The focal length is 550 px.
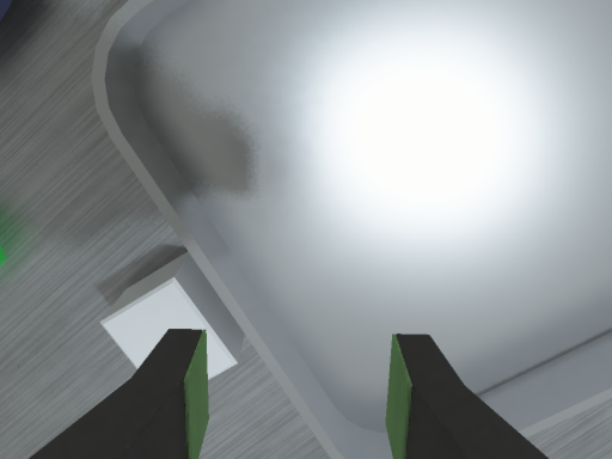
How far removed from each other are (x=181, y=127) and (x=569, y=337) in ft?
0.671

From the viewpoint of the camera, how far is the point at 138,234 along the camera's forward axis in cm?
25.2

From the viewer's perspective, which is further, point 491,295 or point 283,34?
point 491,295

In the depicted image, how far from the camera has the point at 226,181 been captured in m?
0.242

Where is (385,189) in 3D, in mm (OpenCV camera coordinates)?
(35, -18, 242)

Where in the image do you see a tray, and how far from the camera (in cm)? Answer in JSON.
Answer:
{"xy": [384, 189], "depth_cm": 24.2}

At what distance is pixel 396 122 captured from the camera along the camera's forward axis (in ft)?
0.768

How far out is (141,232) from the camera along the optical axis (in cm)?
25.2

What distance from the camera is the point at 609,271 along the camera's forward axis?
25.3 centimetres

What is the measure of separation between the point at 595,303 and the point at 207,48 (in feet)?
0.686

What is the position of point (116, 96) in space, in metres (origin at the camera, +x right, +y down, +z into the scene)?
(-0.072, -0.051, 0.209)

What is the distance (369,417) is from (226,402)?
0.238 ft

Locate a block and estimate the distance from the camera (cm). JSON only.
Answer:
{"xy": [175, 307], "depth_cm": 22.2}

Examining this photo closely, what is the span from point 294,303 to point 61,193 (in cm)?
11.6

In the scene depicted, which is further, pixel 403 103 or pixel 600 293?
pixel 600 293

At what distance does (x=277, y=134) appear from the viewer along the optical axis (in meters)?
0.236

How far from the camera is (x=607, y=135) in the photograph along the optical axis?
23.5 cm

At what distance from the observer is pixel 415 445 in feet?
0.288
